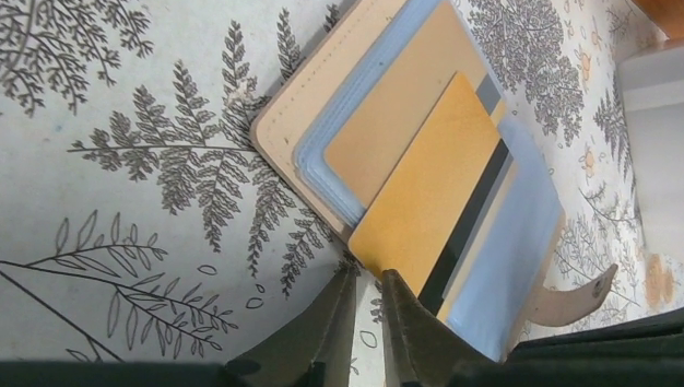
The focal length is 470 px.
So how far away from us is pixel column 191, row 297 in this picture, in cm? Close to 11.9 cm.
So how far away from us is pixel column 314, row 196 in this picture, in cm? Close to 14.0 cm.
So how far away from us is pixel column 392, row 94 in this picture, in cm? Close to 15.7 cm.
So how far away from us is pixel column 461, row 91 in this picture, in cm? Close to 17.8 cm.
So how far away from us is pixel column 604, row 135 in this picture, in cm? Close to 29.8 cm.
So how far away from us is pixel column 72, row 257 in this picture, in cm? Close to 10.4 cm.
